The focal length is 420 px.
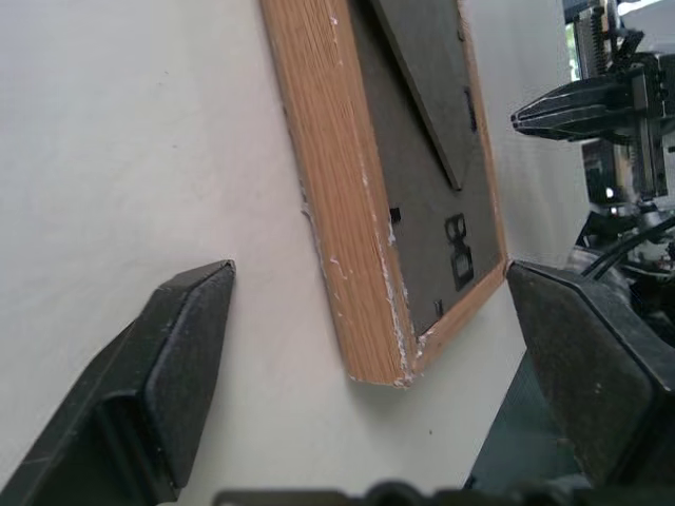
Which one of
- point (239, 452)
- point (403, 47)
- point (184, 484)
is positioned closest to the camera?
point (184, 484)

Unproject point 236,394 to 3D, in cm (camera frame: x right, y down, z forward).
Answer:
(-2.4, 3.4, 9.9)

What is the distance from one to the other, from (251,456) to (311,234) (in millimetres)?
62

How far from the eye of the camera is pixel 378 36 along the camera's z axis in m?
0.127

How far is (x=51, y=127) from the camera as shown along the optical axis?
0.074 m

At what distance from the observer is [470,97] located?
7.40 inches

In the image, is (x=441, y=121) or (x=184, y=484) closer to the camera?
(x=184, y=484)

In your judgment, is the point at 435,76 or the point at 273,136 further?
the point at 435,76

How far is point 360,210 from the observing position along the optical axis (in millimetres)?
113

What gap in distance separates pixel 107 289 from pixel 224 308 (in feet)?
0.079

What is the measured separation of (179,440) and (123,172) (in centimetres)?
5.3

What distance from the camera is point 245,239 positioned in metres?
0.106

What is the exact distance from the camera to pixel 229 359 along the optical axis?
100mm

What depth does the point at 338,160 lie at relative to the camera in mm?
114

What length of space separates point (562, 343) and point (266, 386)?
6.9 cm

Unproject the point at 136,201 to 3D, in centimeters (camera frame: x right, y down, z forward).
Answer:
(-4.1, -1.1, 8.5)

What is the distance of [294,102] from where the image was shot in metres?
0.117

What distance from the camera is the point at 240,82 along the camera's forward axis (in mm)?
110

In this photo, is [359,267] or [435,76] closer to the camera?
[359,267]

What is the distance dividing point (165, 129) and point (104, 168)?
0.055ft

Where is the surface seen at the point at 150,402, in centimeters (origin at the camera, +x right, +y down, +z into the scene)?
(-2.7, 2.2, 6.0)

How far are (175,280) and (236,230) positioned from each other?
2.3 centimetres

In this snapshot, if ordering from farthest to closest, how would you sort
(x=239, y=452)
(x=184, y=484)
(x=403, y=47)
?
(x=403, y=47)
(x=239, y=452)
(x=184, y=484)
